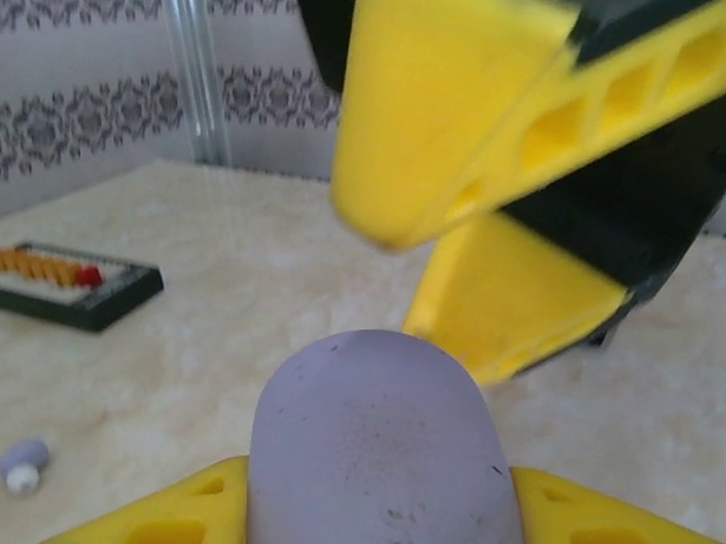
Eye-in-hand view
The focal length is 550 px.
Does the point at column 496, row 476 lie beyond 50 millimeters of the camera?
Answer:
yes
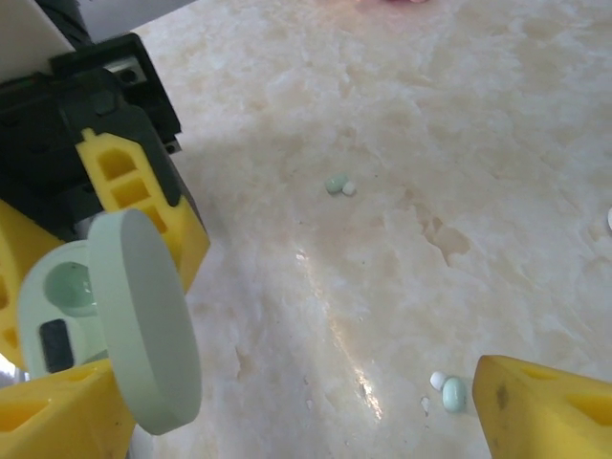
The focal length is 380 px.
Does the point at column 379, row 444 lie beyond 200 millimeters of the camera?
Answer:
yes
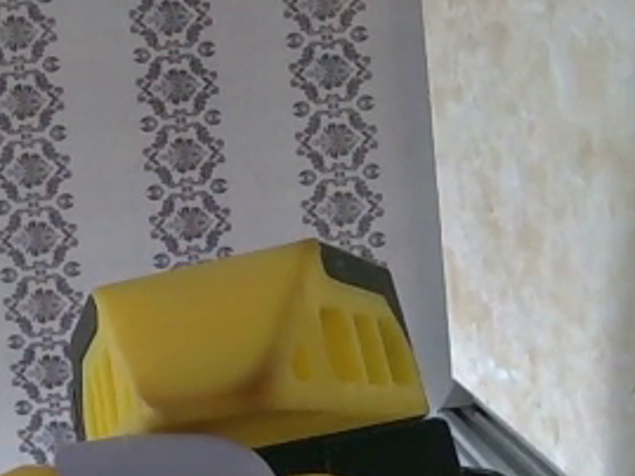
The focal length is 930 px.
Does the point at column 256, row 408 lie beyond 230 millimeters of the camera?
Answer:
no
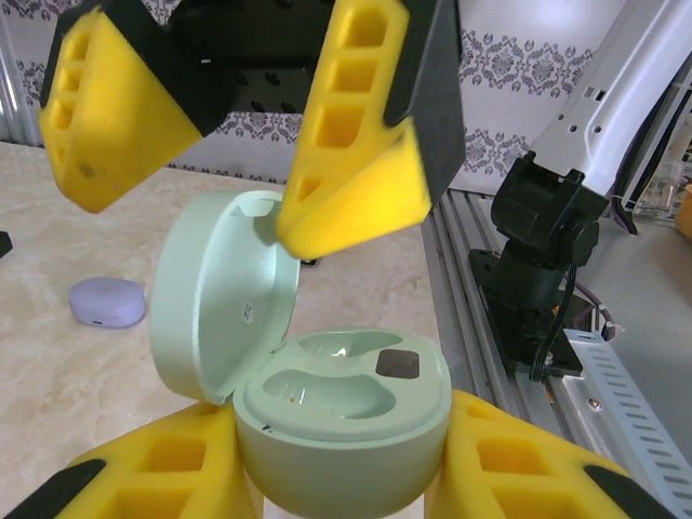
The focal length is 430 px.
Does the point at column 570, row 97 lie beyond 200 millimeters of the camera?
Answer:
yes
